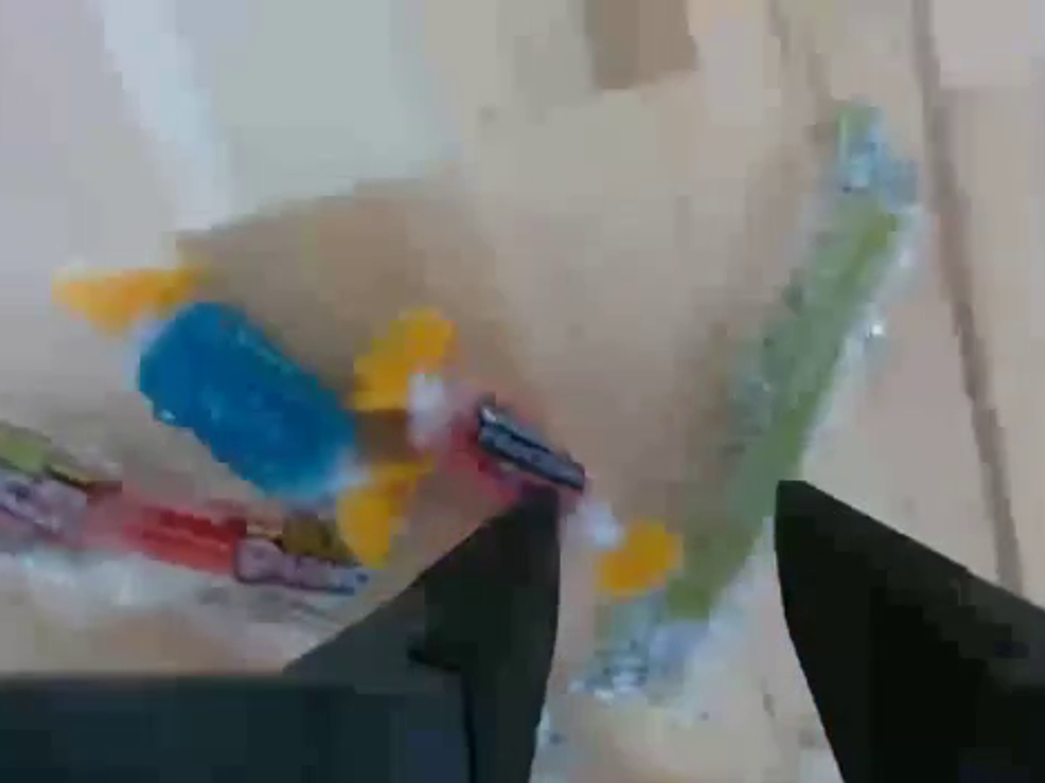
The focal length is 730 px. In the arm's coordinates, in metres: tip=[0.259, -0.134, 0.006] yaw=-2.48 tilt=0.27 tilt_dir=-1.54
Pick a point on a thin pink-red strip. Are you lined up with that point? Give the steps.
Thin pink-red strip: pixel (92, 517)
Going straight down, the gripper lands at: (676, 526)
Gap right in the image: about -0.073 m
Gap up in the image: about 0.009 m
Image right, in the arm's axes = (cos(yaw), sin(yaw)) = (cos(-2.48), sin(-2.48)) = (-0.789, -0.614)
Image up, in the arm's axes = (-sin(yaw), cos(yaw)) = (0.614, -0.789)
Move = gap right * image right + gap up * image up = -0.073 * (-0.789, -0.614) + 0.009 * (0.614, -0.789) = (0.063, 0.038) m
Goal = tip + move = (0.259, -0.134) + (0.063, 0.038) = (0.322, -0.096) m
Distance to move = sqrt(0.063^2 + 0.038^2) = 0.074 m
Lined up (within 0.02 m)? 0.074 >= 0.02, so no
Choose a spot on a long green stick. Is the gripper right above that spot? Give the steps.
Long green stick: pixel (783, 381)
Going straight down, the gripper lands at: (676, 526)
Gap right in the image: about 0.013 m
Gap up in the image: about 0.023 m
Image right, in the arm's axes = (cos(yaw), sin(yaw)) = (cos(-2.48), sin(-2.48)) = (-0.789, -0.614)
Image up, in the arm's axes = (-sin(yaw), cos(yaw)) = (0.614, -0.789)
Move = gap right * image right + gap up * image up = 0.013 * (-0.789, -0.614) + 0.023 * (0.614, -0.789) = (0.004, -0.026) m
Goal = tip + move = (0.259, -0.134) + (0.004, -0.026) = (0.263, -0.160) m
Distance to move = sqrt(0.004^2 + (-0.026)^2) = 0.026 m
Lined up (within 0.02 m)? 0.026 >= 0.02, so no
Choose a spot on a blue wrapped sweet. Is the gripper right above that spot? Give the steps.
Blue wrapped sweet: pixel (256, 417)
Going straight down, the gripper lands at: (676, 526)
Gap right in the image: about -0.054 m
Gap up in the image: about 0.020 m
Image right, in the arm's axes = (cos(yaw), sin(yaw)) = (cos(-2.48), sin(-2.48)) = (-0.789, -0.614)
Image up, in the arm's axes = (-sin(yaw), cos(yaw)) = (0.614, -0.789)
Move = gap right * image right + gap up * image up = -0.054 * (-0.789, -0.614) + 0.020 * (0.614, -0.789) = (0.055, 0.017) m
Goal = tip + move = (0.259, -0.134) + (0.055, 0.017) = (0.314, -0.117) m
Distance to move = sqrt(0.055^2 + 0.017^2) = 0.058 m
Lined up (within 0.02 m)? 0.058 >= 0.02, so no
